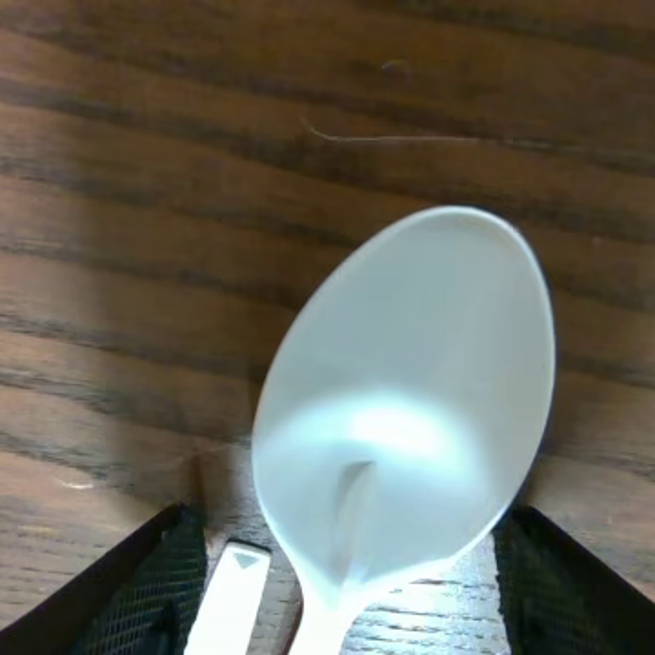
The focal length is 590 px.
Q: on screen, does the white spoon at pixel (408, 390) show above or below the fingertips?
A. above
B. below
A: A. above
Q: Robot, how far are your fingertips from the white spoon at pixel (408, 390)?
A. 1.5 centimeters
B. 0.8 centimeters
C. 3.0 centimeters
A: C. 3.0 centimeters
